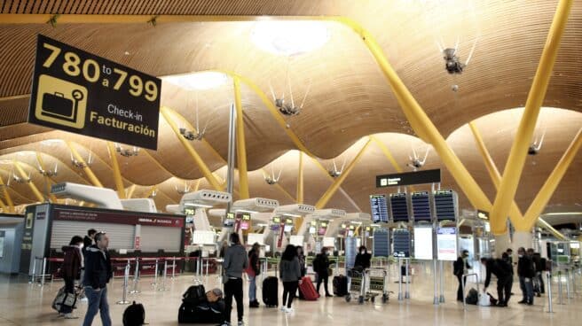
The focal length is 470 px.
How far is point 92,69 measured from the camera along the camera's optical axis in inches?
284

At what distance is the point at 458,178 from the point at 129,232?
1409 centimetres

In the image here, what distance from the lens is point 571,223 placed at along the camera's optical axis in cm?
6122

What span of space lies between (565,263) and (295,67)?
15595mm

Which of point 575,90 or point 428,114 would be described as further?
point 428,114

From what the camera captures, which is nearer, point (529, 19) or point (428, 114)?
point (529, 19)

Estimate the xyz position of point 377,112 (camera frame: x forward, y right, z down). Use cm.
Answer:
(2752, 507, -294)

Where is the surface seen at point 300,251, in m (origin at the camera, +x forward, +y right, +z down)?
(13.48, 0.27, 2.53)

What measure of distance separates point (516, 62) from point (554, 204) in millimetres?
35498

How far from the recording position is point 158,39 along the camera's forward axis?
16859mm

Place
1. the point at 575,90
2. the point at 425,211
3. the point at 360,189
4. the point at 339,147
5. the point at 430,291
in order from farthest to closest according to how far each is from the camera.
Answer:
1. the point at 360,189
2. the point at 339,147
3. the point at 575,90
4. the point at 430,291
5. the point at 425,211

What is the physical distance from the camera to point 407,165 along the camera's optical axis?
4322 cm

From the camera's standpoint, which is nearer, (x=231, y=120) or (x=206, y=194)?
(x=206, y=194)

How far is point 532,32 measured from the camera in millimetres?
17609

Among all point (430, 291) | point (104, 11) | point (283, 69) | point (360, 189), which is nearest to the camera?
point (104, 11)

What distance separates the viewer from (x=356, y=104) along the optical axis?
89.2ft

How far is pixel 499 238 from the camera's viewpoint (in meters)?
21.2

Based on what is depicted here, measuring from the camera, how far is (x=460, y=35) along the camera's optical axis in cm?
1891

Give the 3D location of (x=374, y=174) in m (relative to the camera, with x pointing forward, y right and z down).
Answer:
(50.22, 8.96, 1.28)

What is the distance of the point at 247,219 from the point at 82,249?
14.9 metres

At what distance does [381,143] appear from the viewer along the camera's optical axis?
40.5 metres

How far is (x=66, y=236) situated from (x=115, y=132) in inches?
488

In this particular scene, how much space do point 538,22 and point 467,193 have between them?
283 inches
